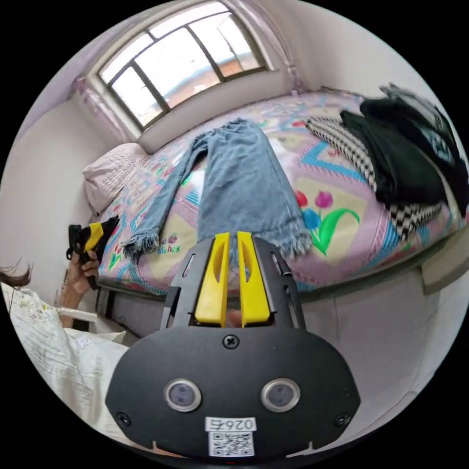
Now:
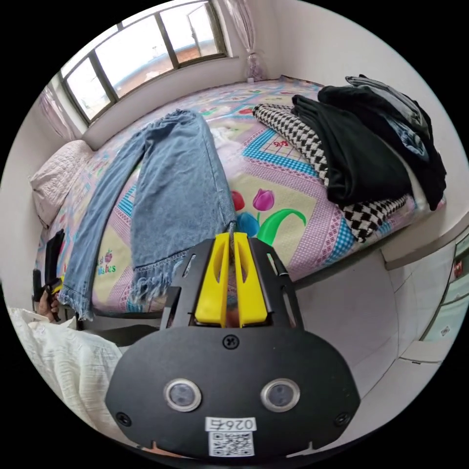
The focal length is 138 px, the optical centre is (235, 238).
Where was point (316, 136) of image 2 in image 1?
[363, 146]
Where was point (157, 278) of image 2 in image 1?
hidden
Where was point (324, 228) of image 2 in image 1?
[374, 226]
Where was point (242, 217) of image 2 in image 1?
[306, 213]
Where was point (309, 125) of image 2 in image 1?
[356, 136]
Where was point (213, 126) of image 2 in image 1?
[271, 137]
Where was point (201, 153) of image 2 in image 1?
[263, 159]
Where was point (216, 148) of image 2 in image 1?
[277, 156]
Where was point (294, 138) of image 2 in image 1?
[345, 148]
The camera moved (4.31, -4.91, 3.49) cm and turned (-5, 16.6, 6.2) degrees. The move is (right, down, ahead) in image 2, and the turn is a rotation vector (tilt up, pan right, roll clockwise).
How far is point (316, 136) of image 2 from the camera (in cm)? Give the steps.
Same point in image 1: (363, 146)
Lens distortion: too large to triangulate
Depth by eye ~ 20.5 cm
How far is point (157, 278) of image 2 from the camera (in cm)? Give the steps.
Same point in image 1: hidden, so can't triangulate
Depth by eye ~ 21.1 cm
